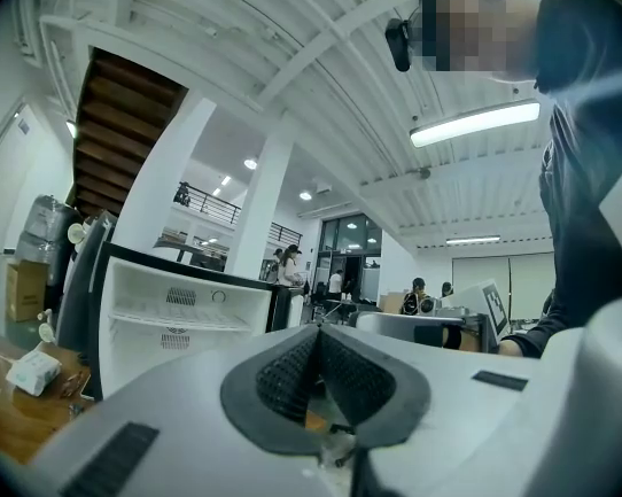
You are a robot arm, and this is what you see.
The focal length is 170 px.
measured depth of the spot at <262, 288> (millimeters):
462
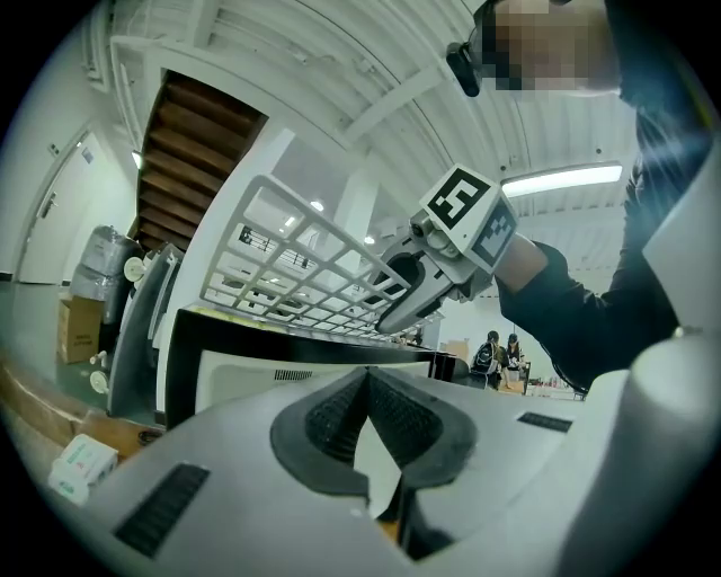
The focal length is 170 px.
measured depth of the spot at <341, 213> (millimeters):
1367
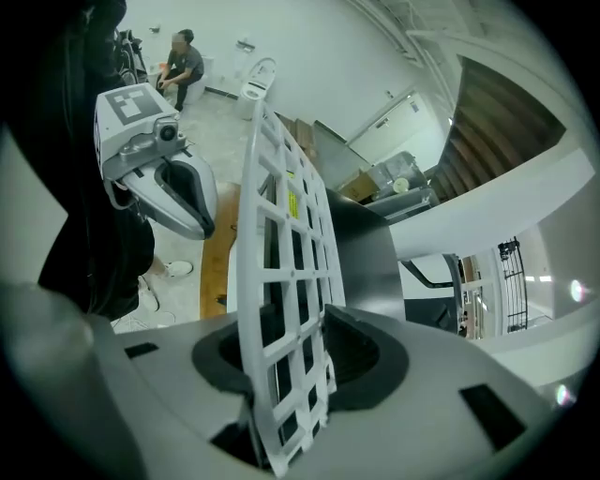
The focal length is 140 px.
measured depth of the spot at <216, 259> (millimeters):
545
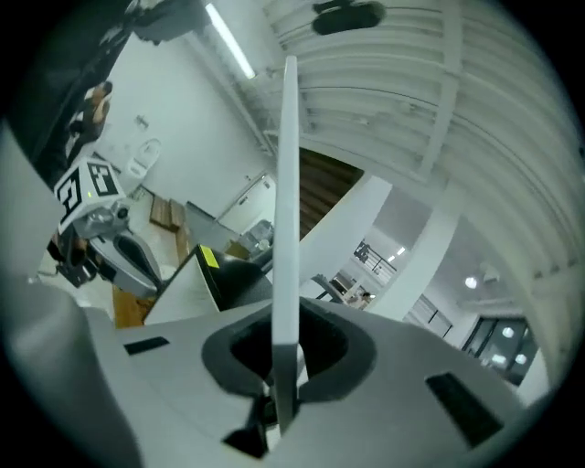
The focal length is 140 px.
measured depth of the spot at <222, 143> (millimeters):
2574
